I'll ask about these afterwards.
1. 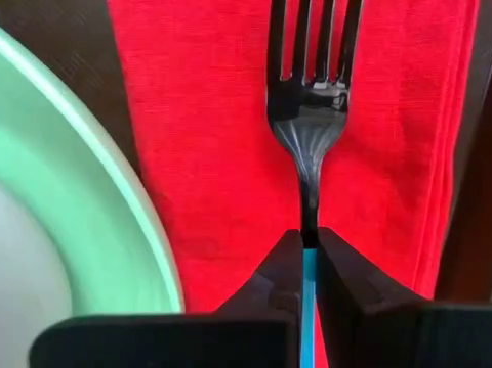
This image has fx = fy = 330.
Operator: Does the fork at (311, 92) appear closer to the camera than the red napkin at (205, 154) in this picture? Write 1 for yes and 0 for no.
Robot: 1
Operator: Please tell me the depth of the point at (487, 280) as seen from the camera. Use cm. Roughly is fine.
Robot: The point at (487, 280) sits about 12 centimeters away.
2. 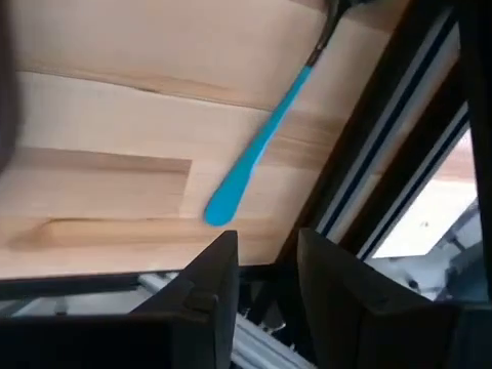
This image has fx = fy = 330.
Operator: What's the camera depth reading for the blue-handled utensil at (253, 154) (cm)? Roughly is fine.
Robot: About 20 centimeters from the camera.
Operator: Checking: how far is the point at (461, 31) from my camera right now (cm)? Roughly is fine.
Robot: About 15 centimeters.
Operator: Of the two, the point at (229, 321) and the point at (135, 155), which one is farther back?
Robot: The point at (135, 155) is more distant.
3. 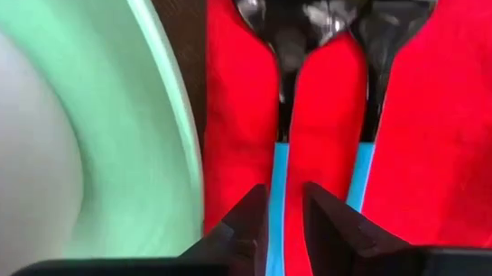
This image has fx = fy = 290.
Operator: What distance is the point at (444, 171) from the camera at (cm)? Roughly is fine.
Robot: Estimated at 10 centimeters.
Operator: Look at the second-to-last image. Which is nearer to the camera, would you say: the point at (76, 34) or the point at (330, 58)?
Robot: Pretty sure it's the point at (76, 34).
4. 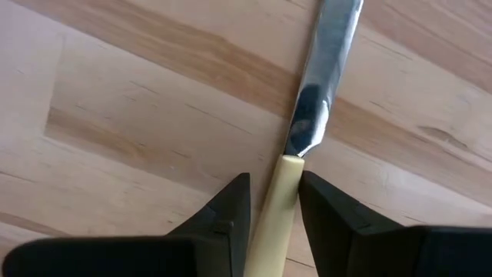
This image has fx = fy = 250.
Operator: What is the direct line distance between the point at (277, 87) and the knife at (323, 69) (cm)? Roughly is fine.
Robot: About 2 centimeters.
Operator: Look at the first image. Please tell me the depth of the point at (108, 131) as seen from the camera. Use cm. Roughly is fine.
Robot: It's 14 centimeters away.
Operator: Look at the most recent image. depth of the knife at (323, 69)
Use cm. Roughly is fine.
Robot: Around 10 centimeters.
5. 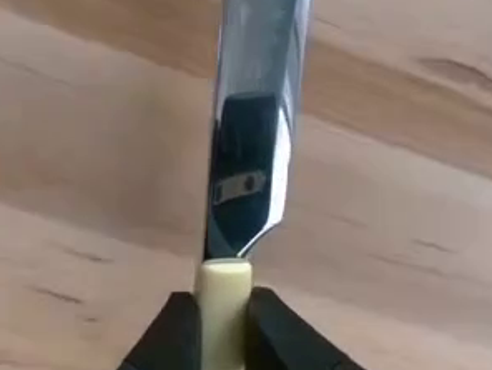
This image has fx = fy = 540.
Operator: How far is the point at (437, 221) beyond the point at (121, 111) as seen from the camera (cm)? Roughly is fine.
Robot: By about 2 centimeters.
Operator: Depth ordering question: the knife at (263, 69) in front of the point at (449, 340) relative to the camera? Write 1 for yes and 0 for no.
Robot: 1
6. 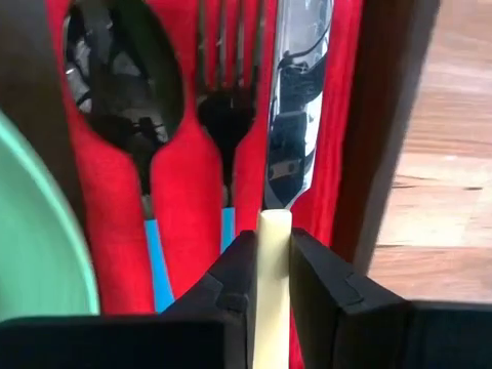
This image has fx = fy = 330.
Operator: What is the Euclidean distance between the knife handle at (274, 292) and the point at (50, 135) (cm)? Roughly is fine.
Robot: It comes to 11 centimeters.
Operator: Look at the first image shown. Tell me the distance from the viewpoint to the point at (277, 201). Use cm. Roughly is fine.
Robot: Somewhere near 13 centimeters.
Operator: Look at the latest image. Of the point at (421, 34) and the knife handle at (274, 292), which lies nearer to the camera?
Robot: The knife handle at (274, 292) is nearer the lens.
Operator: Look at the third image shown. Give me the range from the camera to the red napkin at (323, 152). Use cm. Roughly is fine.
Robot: It's about 10 centimeters away.
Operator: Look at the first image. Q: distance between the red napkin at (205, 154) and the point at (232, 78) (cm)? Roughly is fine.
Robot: 3 centimeters
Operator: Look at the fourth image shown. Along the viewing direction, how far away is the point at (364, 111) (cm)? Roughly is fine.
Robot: I'd estimate 10 centimeters.
